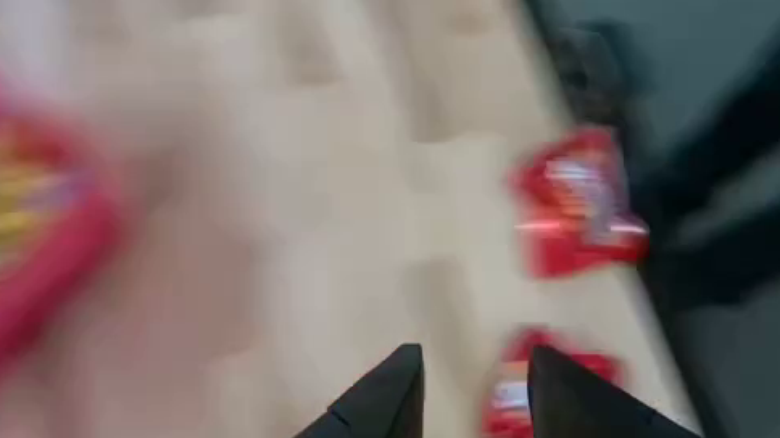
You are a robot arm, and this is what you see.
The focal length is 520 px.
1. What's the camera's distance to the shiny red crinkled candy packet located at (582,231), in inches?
Depth: 12.3 inches.
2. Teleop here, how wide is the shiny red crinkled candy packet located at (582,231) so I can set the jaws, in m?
The shiny red crinkled candy packet located at (582,231): about 0.068 meters.
